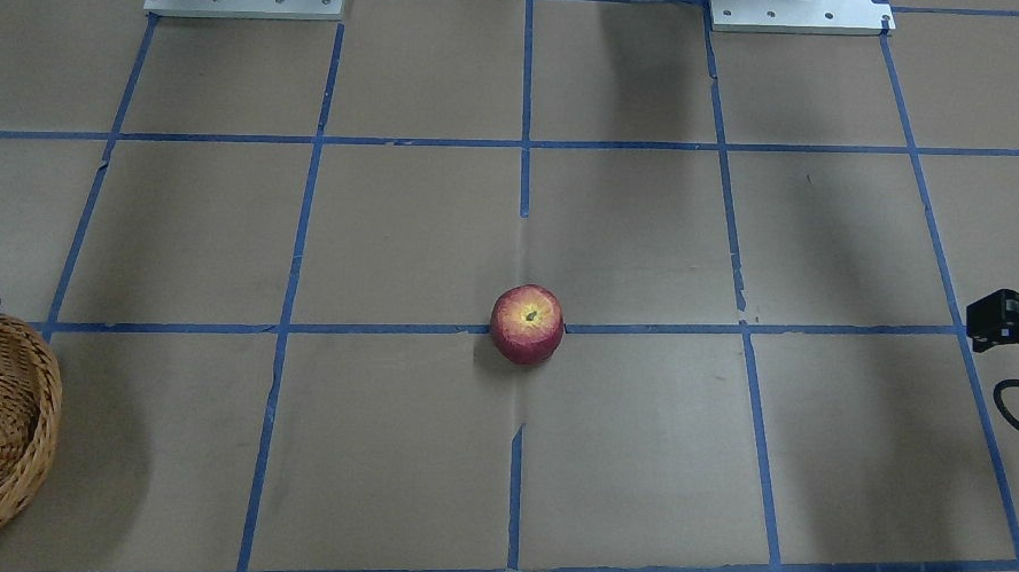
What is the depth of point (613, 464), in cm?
78.8
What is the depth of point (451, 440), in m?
0.793
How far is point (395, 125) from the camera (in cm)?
98.2
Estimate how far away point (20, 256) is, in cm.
86.6
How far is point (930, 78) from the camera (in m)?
1.047
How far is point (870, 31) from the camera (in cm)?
108.3
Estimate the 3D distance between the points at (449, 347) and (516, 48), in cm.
41.0
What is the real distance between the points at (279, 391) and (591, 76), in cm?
52.7
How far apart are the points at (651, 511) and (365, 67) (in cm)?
63.7
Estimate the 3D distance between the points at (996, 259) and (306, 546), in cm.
79.4
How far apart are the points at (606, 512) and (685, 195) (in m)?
0.370
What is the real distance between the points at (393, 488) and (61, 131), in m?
0.593
